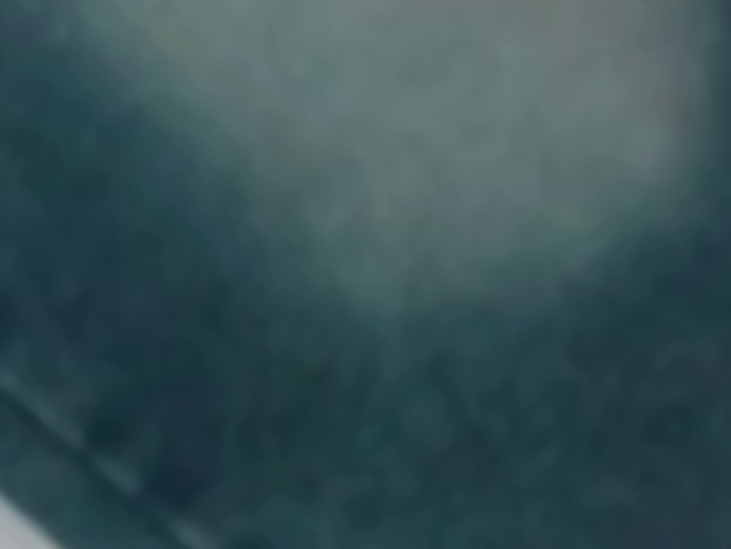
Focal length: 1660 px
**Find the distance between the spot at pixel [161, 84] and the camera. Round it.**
29 cm

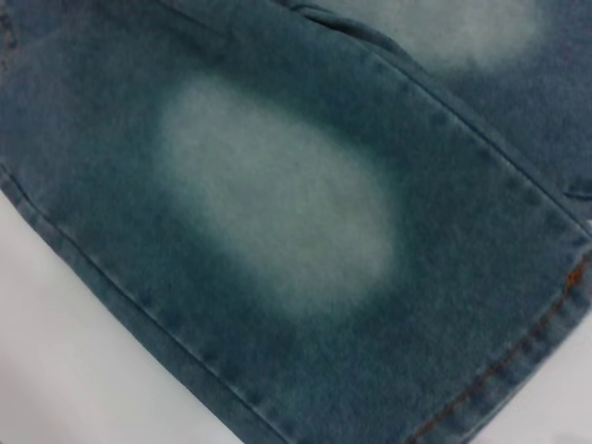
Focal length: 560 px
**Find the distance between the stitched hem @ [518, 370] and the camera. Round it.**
27 cm

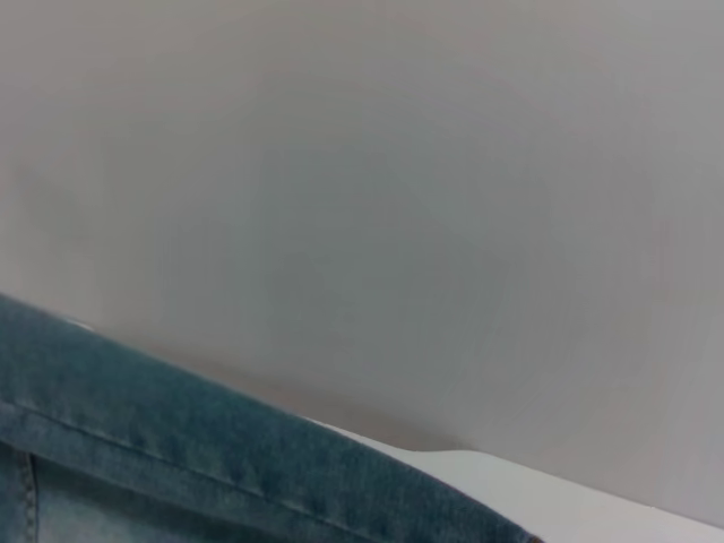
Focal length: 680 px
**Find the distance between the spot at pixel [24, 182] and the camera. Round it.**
62 cm

